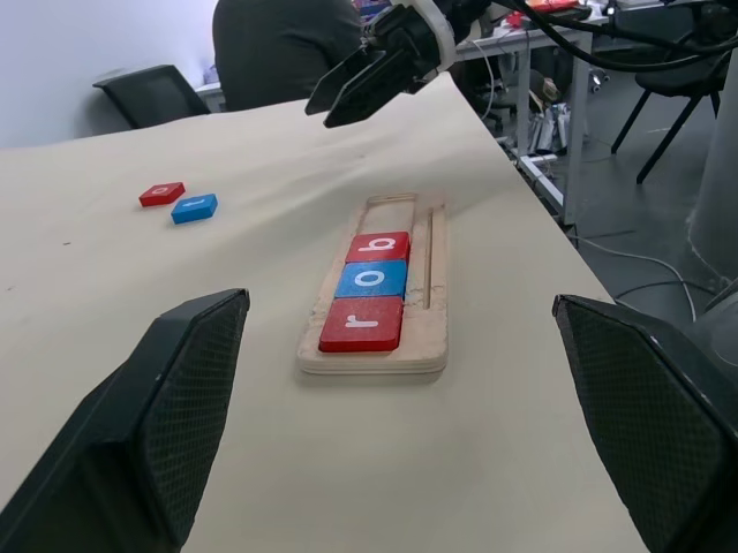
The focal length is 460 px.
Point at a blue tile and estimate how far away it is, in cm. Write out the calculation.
Position in the image: (373, 279)
Edges: (340, 279), (406, 278)
Size in pixels = sqrt((406 - 340)**2 + (279 - 278)**2) = 66 px
Physical size ~ 3.1 cm
Distance = focal length * physical size / size in pixels = 460 * 3.1 / 66 = 21.6 cm
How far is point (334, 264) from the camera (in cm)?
23.7
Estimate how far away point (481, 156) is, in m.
0.358
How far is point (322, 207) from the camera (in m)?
0.326
